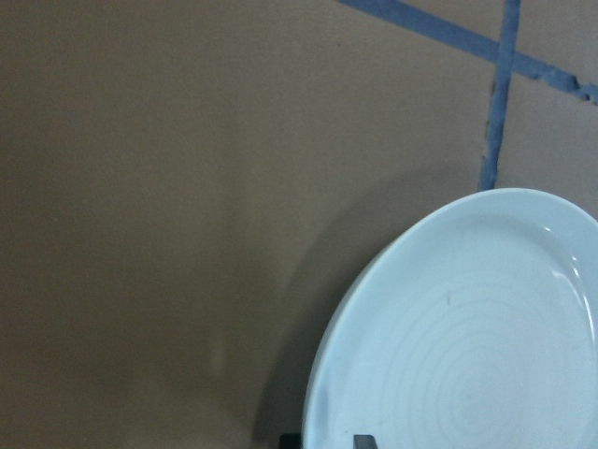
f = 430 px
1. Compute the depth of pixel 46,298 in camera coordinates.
around 13.0 centimeters
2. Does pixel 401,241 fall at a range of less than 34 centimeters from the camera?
yes
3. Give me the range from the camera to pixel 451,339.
around 18.7 centimeters
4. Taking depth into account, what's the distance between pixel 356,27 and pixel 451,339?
around 13.4 centimeters
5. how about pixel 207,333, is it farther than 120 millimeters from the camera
yes
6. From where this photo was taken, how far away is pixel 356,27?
around 16.7 centimeters
